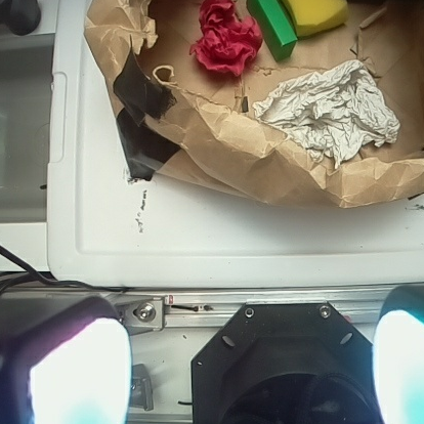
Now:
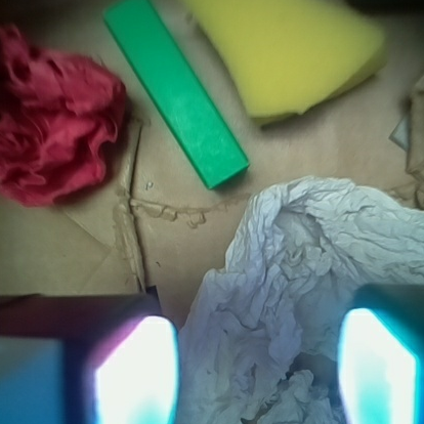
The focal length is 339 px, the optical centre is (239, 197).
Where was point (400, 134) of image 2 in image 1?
[354, 48]
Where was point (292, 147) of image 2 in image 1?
[310, 49]
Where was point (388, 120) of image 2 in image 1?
[349, 42]
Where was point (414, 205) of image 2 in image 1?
[358, 76]
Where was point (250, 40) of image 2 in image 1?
out of view
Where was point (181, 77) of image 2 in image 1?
[276, 7]
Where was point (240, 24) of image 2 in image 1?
out of view
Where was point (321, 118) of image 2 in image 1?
[322, 39]
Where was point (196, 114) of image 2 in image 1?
[279, 19]
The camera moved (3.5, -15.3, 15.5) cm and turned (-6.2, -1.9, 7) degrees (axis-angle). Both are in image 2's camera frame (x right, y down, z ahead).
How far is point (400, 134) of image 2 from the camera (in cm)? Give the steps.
Same point in image 1: (354, 48)
Lens distortion: small
Without the rotation = (354, 48) rotated by (6.2, 1.9, -7) degrees = (351, -15)
Shift in y = -15 - 134 = -149 px
Pixels from centre = -15 - 197 = -212 px
Depth = (focal length * move down - pixels from centre * move ahead) / shift = (339 * (-15.3) - (-212) * 15.5) / (-149) = (-5186.7 - (-3286)) / (-149) = -1900.7 / (-149) = 12.8 cm
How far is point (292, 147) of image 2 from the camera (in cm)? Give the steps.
Same point in image 1: (310, 49)
Lens distortion: small
Without the rotation = (310, 49) rotated by (6.2, 1.9, -7) degrees = (304, -7)
Shift in y = -7 - 147 = -154 px
Pixels from centre = -7 - 197 = -204 px
Depth = (focal length * move down - pixels from centre * move ahead) / shift = (339 * (-15.3) - (-204) * 15.5) / (-154) = (-5186.7 - (-3162)) / (-154) = -2024.7 / (-154) = 13.1 cm
